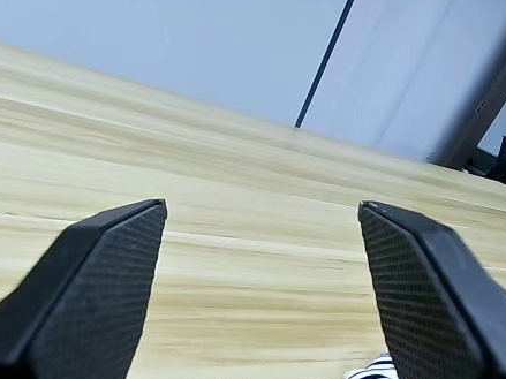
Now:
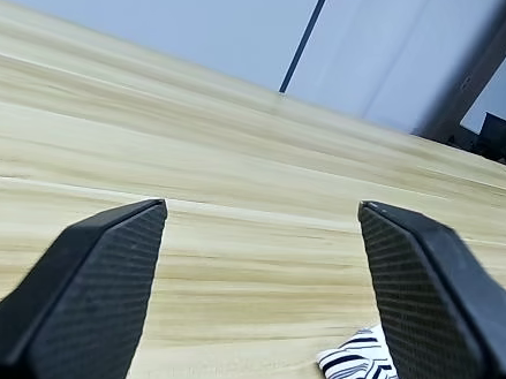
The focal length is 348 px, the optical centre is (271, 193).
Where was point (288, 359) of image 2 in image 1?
out of view
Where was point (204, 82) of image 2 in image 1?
[229, 123]
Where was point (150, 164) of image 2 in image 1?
[188, 204]
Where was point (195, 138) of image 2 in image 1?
[224, 178]
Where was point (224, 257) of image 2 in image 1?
[256, 287]
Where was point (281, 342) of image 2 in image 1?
[310, 364]
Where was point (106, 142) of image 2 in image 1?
[150, 185]
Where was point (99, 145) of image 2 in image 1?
[145, 189]
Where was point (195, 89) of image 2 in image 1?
[221, 130]
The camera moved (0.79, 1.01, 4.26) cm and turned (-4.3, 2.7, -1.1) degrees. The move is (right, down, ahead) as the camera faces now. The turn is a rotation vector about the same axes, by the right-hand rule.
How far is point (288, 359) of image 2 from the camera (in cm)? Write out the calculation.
In image 1: out of view, so can't triangulate
Depth by eye ≈ 23.1 cm
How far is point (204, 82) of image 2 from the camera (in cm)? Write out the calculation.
In image 1: (229, 123)
Lens distortion: small
Without the rotation = (229, 123) rotated by (4.3, -2.7, 1.1) degrees = (213, 94)
Parallax in y = 94 − 82 = 12 px
Pixels from centre = 94 − 193 = -99 px
Depth = (focal length × move down − pixels from centre × move ahead) / parallax = (348 × 1.01 − (-99) × 4.26) / 12 = (351.48 − (-421.74)) / 12 = 773.22 / 12 = 64.4 cm
